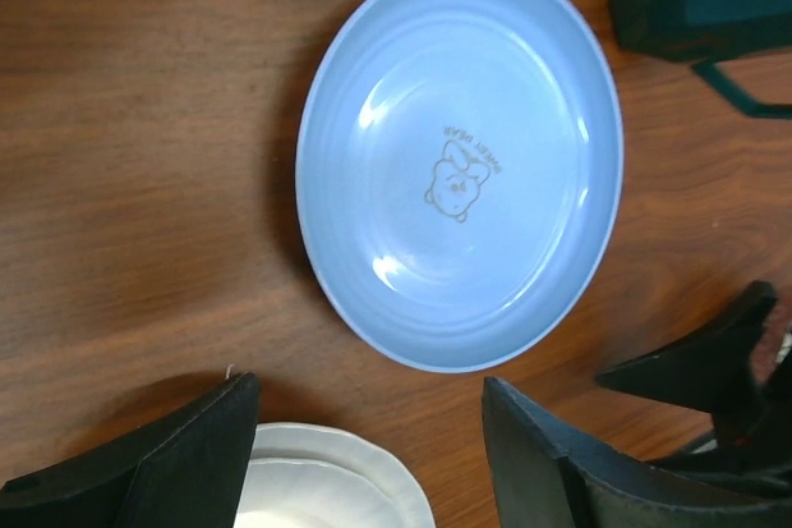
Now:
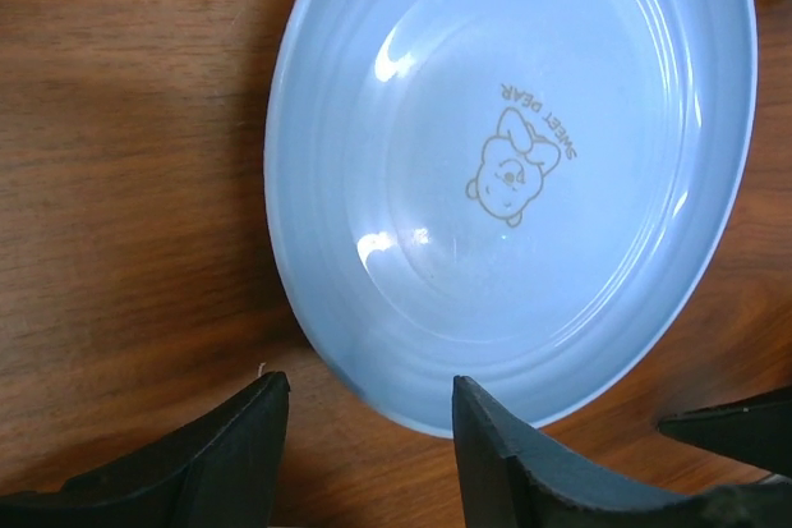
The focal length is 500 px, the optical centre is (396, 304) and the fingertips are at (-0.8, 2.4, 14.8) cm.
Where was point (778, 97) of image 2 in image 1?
[651, 123]
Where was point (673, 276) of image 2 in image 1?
[585, 253]
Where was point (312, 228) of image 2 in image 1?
[327, 237]
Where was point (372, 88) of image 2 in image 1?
[356, 134]
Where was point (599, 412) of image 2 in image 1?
[550, 367]
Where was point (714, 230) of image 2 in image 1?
[608, 219]
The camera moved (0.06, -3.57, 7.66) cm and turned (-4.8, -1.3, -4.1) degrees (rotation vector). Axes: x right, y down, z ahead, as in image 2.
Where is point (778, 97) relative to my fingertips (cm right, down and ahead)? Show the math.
In image 1: (651, 123)
Lens distortion: small
With the camera's turn undone = (651, 123) rotated by (4.8, 1.3, 4.1) degrees = (689, 92)
Disparity in x = 689 - 778 = -89 px
Pixels from centre = 689 - 396 = 293 px
Depth = (focal length · move right - pixels from centre · move ahead) / disparity = (500 · 0.06 - 293 · 7.66) / (-89) = (30 - 2244.38) / (-89) = -2214.38 / (-89) = 24.9 cm
Right of the camera ≈ 19.3 cm
Down from the camera ≈ -10.4 cm
From the fingertips = (right, down, depth) - fingertips = (19.3, -10.4, 24.9) - (-0.8, 2.4, 14.8) = (20.1, -12.8, 10.1) cm
Between the fingers? no
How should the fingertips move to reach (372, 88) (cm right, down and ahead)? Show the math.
In image 1: (356, 134)
Lens distortion: small, but the shift is too small to rely on once the turn is undone
Depth by eye ≈ 15.2 cm
Right of the camera = (x - centre x) · depth / focal length = (372 - 396) · 15.2 / 500 = -0.7 cm
Down from the camera = (y - centre y) · depth / focal length = (88 - 304) · 15.2 / 500 = -6.6 cm
From the fingertips = (right, down, depth) - fingertips = (-0.7, -6.6, 15.2) - (-0.8, 2.4, 14.8) = (0.1, -9.0, 0.4) cm
Between the fingers? no
